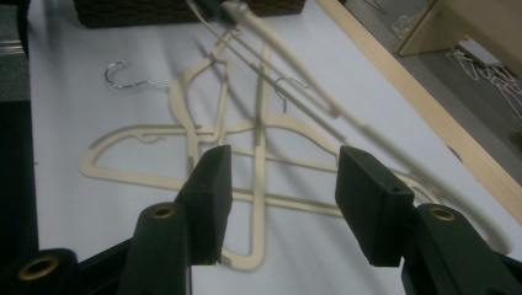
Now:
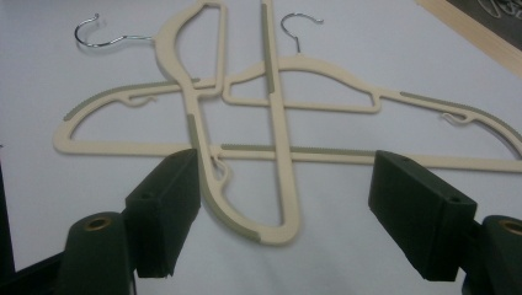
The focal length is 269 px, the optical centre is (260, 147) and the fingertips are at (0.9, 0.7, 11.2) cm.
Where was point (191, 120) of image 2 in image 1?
[190, 161]
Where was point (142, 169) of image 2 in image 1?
[147, 196]
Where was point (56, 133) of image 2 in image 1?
[81, 158]
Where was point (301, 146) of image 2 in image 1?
[273, 193]
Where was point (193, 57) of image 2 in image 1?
[199, 106]
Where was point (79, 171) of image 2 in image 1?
[97, 192]
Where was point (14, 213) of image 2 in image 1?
[44, 221]
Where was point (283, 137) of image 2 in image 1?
[261, 183]
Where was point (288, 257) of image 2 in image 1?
[252, 281]
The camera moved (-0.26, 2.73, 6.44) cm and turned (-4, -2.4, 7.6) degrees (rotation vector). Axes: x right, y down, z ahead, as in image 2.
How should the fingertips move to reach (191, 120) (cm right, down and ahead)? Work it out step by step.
Same point in image 1: (190, 161)
Lens distortion: small
Corrected for the turn = (190, 161) rotated by (4, 2.4, -7.6) degrees = (203, 150)
Parallax in y = 150 - 120 = 30 px
Pixels from centre = 150 - 147 = 3 px
Depth = (focal length * move down - pixels from centre * move ahead) / parallax = (269 * 2.73 - 3 * 6.44) / 30 = (734.37 - 19.32) / 30 = 715.05 / 30 = 23.8 cm
Right of the camera = (x - centre x) * depth / focal length = (191 - 260) * 23.8 / 269 = -6.1 cm
Down from the camera = (y - centre y) * depth / focal length = (120 - 147) * 23.8 / 269 = -2.4 cm
From the fingertips = (right, down, depth) - fingertips = (-6.1, -2.4, 23.8) - (0.9, 0.7, 11.2) = (-7.0, -3.1, 12.6) cm
Would closing now pinch that exact spot? no
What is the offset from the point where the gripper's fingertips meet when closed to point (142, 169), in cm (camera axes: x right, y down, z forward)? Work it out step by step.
Same point in image 1: (147, 196)
Lens distortion: small
Corrected for the turn = (147, 196) rotated by (4, 2.4, -7.6) degrees = (167, 190)
Parallax in x = 167 - 142 = 25 px
Pixels from centre = 167 - 260 = -93 px
Depth = (focal length * move right - pixels from centre * move ahead) / parallax = (269 * (-0.26) - (-93) * 6.44) / 25 = (-69.94 - (-598.92)) / 25 = 528.98 / 25 = 21.2 cm
Right of the camera = (x - centre x) * depth / focal length = (142 - 260) * 21.2 / 269 = -9.3 cm
Down from the camera = (y - centre y) * depth / focal length = (169 - 147) * 21.2 / 269 = 1.7 cm
From the fingertips = (right, down, depth) - fingertips = (-9.3, 1.7, 21.2) - (0.9, 0.7, 11.2) = (-10.2, 1.0, 10.0) cm
Would closing now pinch that exact spot? no
